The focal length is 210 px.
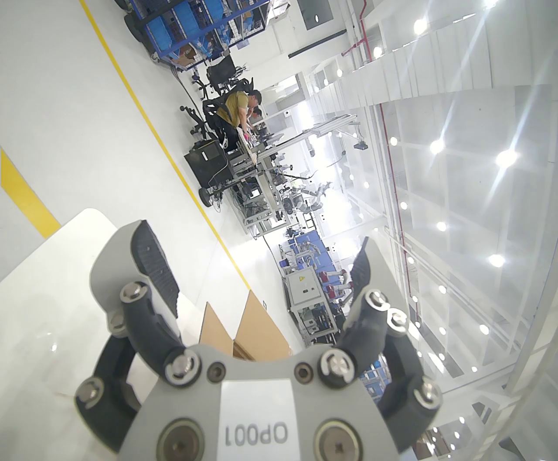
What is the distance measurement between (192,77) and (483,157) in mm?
5437

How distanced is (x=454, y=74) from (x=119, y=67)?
11.807 feet

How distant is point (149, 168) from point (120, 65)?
43.87 inches

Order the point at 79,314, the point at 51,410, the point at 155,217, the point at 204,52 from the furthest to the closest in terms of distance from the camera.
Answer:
1. the point at 204,52
2. the point at 155,217
3. the point at 79,314
4. the point at 51,410

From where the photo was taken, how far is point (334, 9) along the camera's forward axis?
184.85 inches

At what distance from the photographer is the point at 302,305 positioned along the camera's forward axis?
4.668 meters

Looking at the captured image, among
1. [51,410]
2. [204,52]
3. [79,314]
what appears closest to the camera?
[51,410]

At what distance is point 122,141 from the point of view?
1.518 m

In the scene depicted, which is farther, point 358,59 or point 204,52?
point 358,59

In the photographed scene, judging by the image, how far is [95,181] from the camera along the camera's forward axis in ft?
3.811

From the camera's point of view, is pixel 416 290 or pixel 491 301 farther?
pixel 416 290

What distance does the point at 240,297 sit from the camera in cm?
256.7

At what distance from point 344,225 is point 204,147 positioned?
559.2cm

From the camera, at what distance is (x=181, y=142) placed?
8.641 feet

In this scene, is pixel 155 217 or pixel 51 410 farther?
pixel 155 217

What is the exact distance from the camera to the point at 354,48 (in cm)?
474.0

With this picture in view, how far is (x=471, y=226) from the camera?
3665mm

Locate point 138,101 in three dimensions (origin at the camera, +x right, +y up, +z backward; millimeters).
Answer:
(-1228, 1223, -1962)

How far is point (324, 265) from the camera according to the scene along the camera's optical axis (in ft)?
18.842

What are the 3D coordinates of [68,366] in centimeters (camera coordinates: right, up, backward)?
(-26.7, -19.0, -26.0)

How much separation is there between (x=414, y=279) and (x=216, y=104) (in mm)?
6868

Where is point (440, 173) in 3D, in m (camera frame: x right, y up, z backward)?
(3.389, 1.019, -3.880)

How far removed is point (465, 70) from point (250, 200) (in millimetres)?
3664
